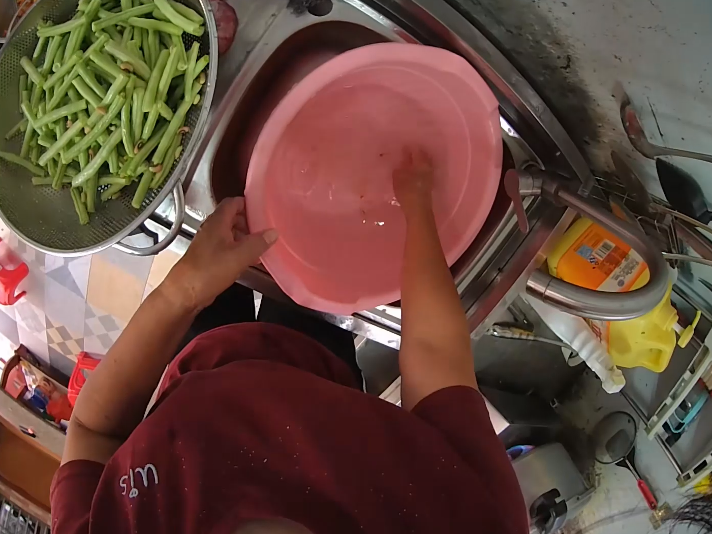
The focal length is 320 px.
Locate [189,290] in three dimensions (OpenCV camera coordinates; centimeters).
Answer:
(-14.2, 2.1, 24.2)

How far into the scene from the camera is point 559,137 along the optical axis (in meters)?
0.341

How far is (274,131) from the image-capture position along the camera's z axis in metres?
0.285

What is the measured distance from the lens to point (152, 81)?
0.182 meters

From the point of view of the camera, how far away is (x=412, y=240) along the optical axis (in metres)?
0.431

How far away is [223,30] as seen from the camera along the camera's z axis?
256mm

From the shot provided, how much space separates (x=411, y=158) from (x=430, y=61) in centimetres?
19.8

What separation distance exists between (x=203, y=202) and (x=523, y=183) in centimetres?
44.3

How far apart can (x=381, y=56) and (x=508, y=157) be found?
0.915 feet

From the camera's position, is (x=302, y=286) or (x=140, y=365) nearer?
(x=140, y=365)

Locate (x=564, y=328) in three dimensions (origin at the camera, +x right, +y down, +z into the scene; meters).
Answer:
(0.320, 0.098, 0.399)

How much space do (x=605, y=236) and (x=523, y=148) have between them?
0.642 feet

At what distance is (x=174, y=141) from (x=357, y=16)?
0.263 meters

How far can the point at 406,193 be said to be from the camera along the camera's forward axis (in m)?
0.456

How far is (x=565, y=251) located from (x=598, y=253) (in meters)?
0.066

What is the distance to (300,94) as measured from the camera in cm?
27.2

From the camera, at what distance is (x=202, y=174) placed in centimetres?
36.3

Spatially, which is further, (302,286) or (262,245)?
(302,286)

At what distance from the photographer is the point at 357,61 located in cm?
27.5

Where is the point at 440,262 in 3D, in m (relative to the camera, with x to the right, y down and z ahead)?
(0.114, -0.005, 0.414)
